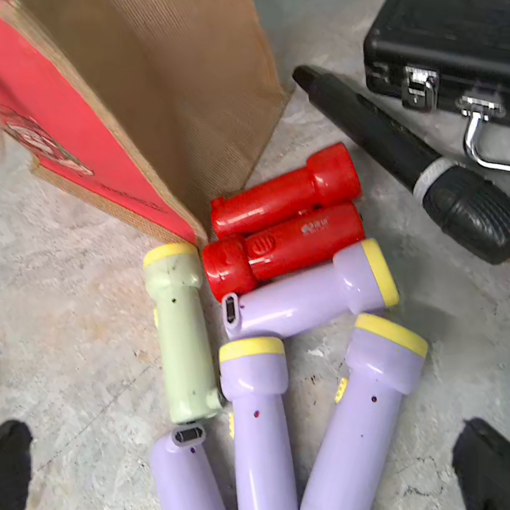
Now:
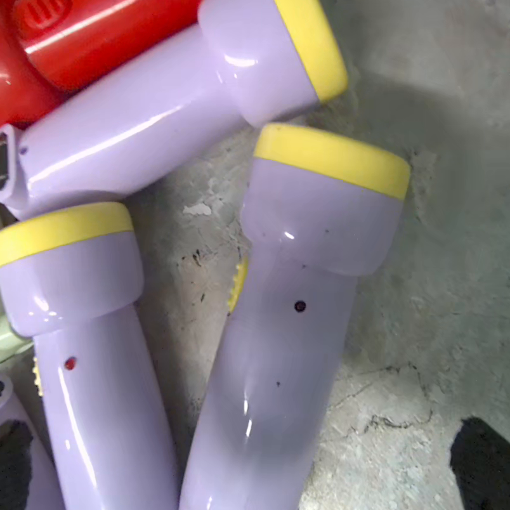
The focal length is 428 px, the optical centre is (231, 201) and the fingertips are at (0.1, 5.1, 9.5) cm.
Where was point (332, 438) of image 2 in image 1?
[384, 496]
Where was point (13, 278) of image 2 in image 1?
[229, 367]
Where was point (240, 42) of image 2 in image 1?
[351, 275]
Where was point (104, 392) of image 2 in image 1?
[270, 434]
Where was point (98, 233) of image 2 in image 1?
[274, 352]
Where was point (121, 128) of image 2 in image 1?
[290, 304]
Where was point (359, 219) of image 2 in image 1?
[404, 364]
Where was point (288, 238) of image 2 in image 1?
[369, 367]
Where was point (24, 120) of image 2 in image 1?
[240, 292]
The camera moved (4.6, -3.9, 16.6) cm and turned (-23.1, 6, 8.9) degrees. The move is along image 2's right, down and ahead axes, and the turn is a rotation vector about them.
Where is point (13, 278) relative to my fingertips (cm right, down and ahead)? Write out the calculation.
Match in image 1: (229, 367)
Lens distortion: small
With the camera's turn undone = (229, 367) rotated by (23.1, -6, -8.9) degrees = (196, 189)
Disparity in x = 196 - 13 = 183 px
Pixels from centre = 196 - 231 = -35 px
Depth = (focal length * move right - pixels from centre * move ahead) / disparity = (428 * 4.6 - (-35) * 16.6) / 183 = (1968.8 - (-581)) / 183 = 2549.8 / 183 = 13.9 cm
Right of the camera = (x - centre x) * depth / focal length = (13 - 231) * 13.9 / 428 = -7.1 cm
Down from the camera = (y - centre y) * depth / focal length = (278 - 201) * 13.9 / 428 = 2.5 cm
From the fingertips = (right, down, depth) - fingertips = (-7.1, 2.5, 13.9) - (0.1, 5.1, 9.5) = (-7.2, -2.6, 4.4) cm
Between the fingers? no
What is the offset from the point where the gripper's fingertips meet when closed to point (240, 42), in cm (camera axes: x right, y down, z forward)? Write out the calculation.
Match in image 1: (351, 275)
Lens distortion: small
With the camera's turn undone = (351, 275) rotated by (23.1, -6, -8.9) degrees = (302, 85)
Disparity in x = 302 - 240 = 62 px
Pixels from centre = 302 - 231 = 71 px
Depth = (focal length * move right - pixels from centre * move ahead) / disparity = (428 * 4.6 - 71 * 16.6) / 62 = (1968.8 - 1178.6) / 62 = 790.2 / 62 = 12.7 cm
Right of the camera: about 0.2 cm
Down from the camera: about -4.4 cm
From the fingertips = (right, down, depth) - fingertips = (0.2, -4.4, 12.7) - (0.1, 5.1, 9.5) = (0.1, -9.5, 3.2) cm
Between the fingers? no
